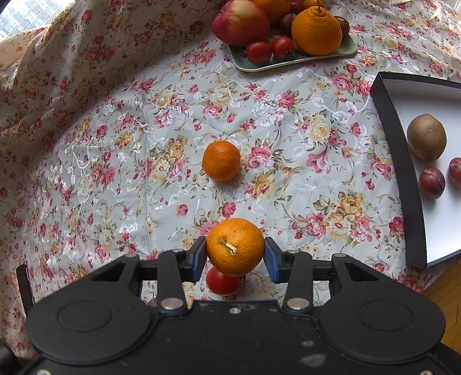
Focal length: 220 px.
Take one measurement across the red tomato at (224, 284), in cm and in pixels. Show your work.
True size ≈ 3.3 cm
Endpoints: (205, 277), (240, 290)
Size in pixels = √((240 - 205)² + (290 - 277)²) = 37 px
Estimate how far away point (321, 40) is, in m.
0.194
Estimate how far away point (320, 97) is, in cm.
21.6
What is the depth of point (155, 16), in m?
0.226
